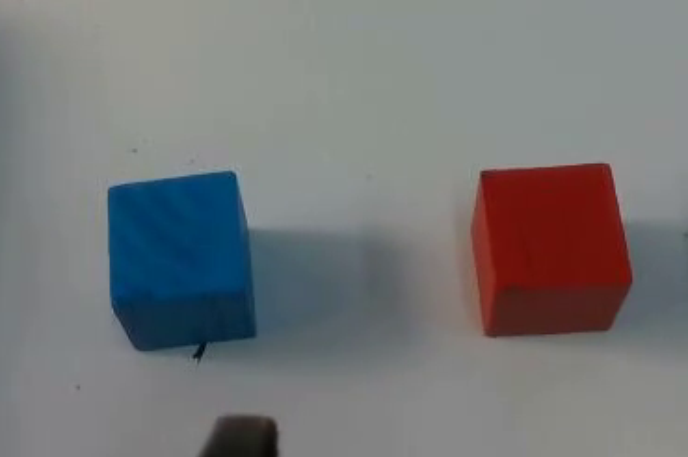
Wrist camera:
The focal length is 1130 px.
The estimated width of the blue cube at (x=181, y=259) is 49 mm.
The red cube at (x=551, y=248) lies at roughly 396 mm from the camera.
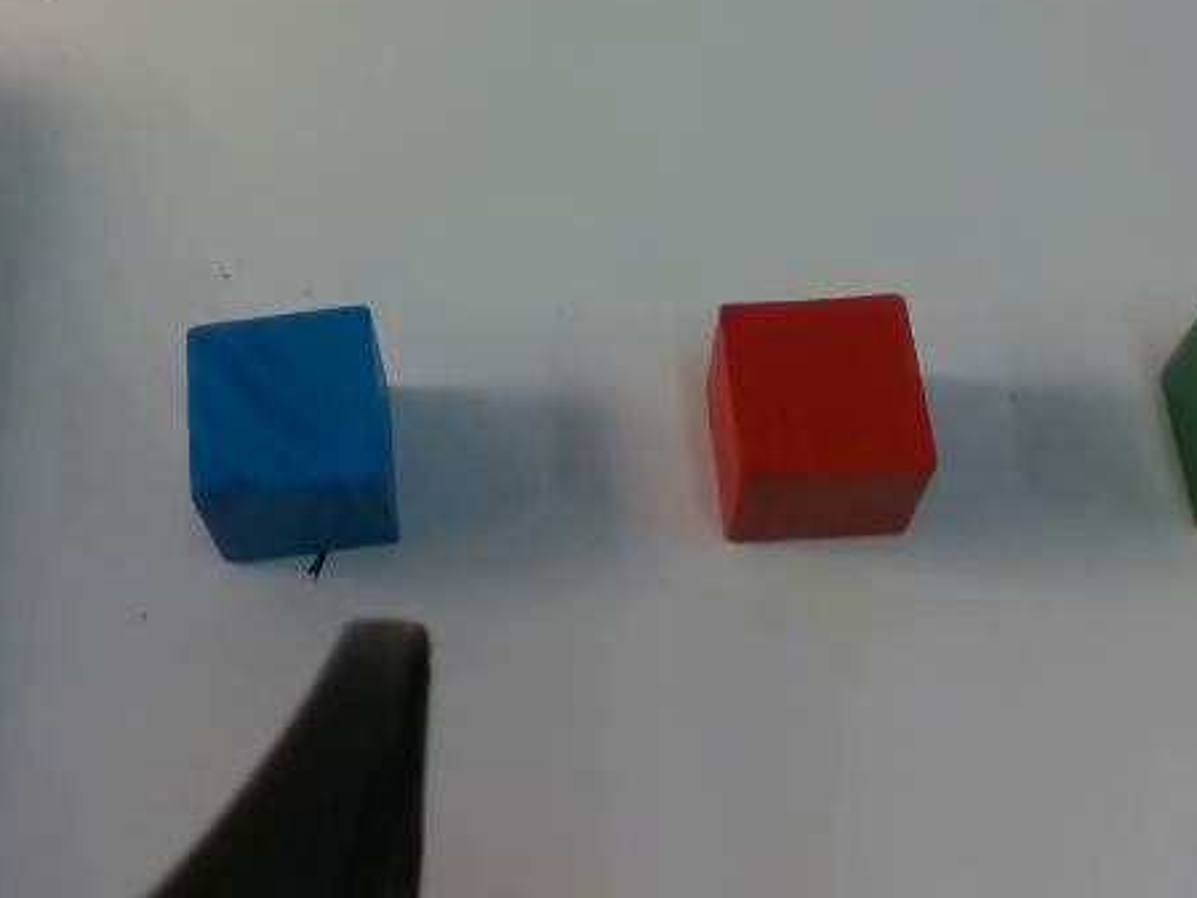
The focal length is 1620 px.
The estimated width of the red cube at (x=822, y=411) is 55 mm.
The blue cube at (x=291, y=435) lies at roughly 401 mm from the camera.
